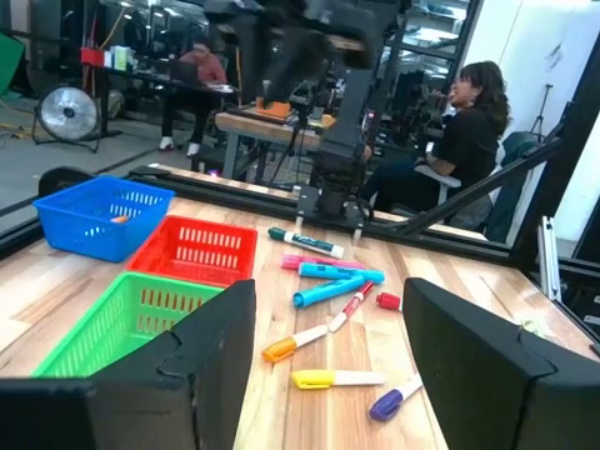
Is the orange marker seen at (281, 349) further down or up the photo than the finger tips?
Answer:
In the photo, the orange marker seen at (281, 349) appears further down.
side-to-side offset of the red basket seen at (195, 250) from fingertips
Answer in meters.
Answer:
0.138 meters to the left.
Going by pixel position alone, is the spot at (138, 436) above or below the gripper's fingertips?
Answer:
The spot at (138, 436) appears below the gripper's fingertips in the picture.
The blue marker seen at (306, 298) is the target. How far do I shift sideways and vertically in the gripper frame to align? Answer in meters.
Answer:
You'd move 0.001 meters to the right and 0.179 meters down.
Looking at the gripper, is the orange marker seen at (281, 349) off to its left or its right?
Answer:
Left, no doubt.
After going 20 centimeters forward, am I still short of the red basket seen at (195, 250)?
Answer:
yep
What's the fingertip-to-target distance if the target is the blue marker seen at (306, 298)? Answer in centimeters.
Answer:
roughly 36.2 centimeters
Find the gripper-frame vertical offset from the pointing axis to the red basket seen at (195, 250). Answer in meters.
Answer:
The up/down offset of the red basket seen at (195, 250) from the tool axis, in the gripper's frame, is 0.144 meters down.
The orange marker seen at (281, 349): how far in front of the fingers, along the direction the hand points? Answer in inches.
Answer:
Close to 8.7 inches.
